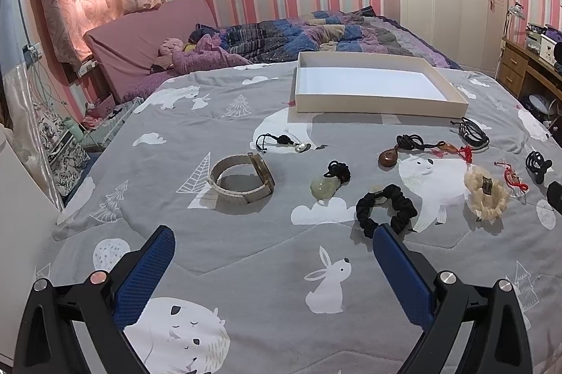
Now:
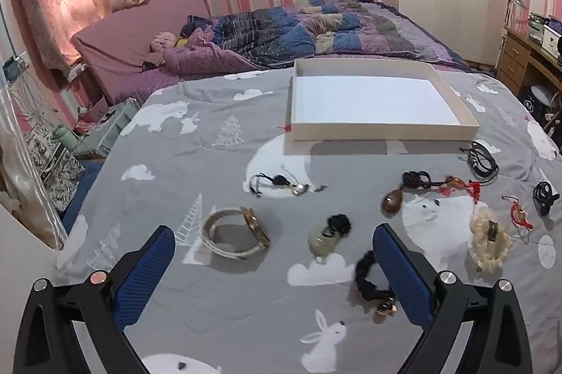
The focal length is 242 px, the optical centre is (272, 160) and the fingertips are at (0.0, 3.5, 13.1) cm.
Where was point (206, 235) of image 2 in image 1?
[214, 180]
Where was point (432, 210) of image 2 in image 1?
[427, 167]
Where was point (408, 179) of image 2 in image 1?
[402, 141]
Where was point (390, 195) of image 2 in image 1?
[386, 153]
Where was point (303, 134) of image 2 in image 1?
[306, 106]
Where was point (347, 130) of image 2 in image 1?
[346, 101]
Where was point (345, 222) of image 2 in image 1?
[345, 170]
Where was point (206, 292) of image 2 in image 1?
[209, 233]
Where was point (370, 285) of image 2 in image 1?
[372, 222]
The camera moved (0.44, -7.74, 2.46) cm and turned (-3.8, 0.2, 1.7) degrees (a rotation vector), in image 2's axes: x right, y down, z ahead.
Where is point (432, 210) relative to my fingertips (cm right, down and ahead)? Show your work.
In image 1: (427, 167)
Lens distortion: too large to triangulate
Estimated depth ≈ 24.6 cm
Right of the camera ≈ 19.9 cm
Down from the camera ≈ 6.2 cm
From the fingertips = (right, down, depth) - fingertips = (19.9, 6.2, 24.6) - (0.0, 3.5, 13.1) = (19.9, 2.7, 11.5) cm
Between the fingers? no
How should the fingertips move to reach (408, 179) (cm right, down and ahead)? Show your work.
In image 1: (402, 141)
Lens distortion: too large to triangulate
Estimated depth ≈ 27.5 cm
Right of the camera ≈ 17.5 cm
Down from the camera ≈ 2.4 cm
From the fingertips = (right, down, depth) - fingertips = (17.5, 2.4, 27.5) - (0.0, 3.5, 13.1) = (17.5, -1.1, 14.4) cm
Between the fingers? no
